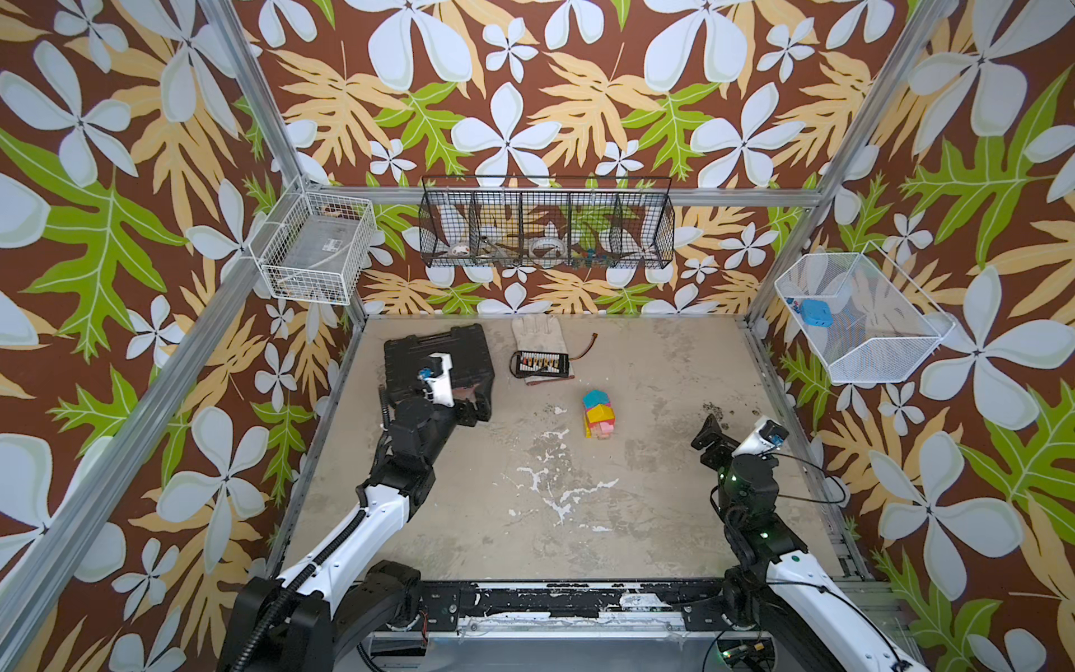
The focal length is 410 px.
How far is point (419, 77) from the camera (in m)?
0.77
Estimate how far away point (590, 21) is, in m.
0.70
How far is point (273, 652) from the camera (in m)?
0.42
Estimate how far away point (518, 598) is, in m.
0.77
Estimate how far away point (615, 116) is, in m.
0.83
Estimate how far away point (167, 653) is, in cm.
59.7
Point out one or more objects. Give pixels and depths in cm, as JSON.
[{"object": "black base rail", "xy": [574, 606], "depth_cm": 76.4}, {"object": "black charging board yellow connectors", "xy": [522, 363], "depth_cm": 107.8}, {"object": "black wire basket", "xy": [474, 222], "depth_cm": 98.4}, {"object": "blue object in basket", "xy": [818, 312], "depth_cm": 87.2}, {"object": "white work glove", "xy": [534, 332], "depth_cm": 117.1}, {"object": "aluminium frame post", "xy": [220, 13], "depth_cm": 68.1}]
